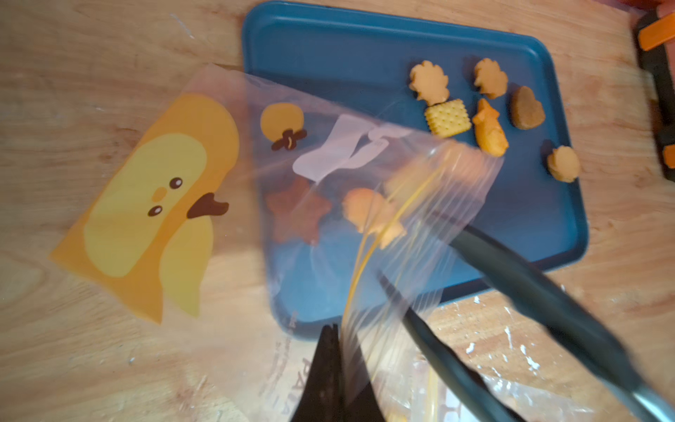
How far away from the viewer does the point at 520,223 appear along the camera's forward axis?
270mm

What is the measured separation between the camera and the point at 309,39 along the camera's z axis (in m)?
0.222

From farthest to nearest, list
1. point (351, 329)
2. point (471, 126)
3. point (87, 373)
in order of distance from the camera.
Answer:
point (471, 126) > point (87, 373) > point (351, 329)

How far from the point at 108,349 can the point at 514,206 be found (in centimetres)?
37.8

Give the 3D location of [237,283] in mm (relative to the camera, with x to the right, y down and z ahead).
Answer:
(-80, 58, 182)

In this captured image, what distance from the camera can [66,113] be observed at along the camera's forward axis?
0.162 meters

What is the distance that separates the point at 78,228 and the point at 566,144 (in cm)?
49.7

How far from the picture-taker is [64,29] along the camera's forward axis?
16.7 centimetres

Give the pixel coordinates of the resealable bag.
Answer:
(328, 164)

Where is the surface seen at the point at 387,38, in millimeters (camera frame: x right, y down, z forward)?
(48, -163, 248)

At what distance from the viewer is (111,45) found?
0.175m

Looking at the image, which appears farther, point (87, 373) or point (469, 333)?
point (469, 333)

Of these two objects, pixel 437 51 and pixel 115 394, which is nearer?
pixel 115 394

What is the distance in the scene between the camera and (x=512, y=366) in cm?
25.0

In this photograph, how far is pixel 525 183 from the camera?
281 mm

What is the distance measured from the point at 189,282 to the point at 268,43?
19.6 centimetres

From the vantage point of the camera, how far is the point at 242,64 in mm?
202

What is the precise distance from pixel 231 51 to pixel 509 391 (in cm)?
40.6
